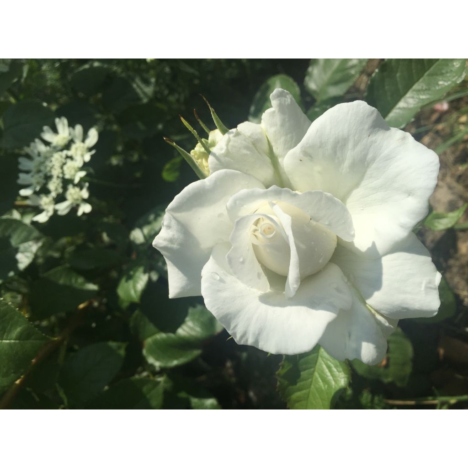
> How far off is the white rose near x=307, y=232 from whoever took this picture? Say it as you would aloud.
Nineteen centimetres
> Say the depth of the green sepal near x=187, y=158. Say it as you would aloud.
Twenty centimetres
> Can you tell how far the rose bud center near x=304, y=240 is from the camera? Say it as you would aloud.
Nineteen centimetres
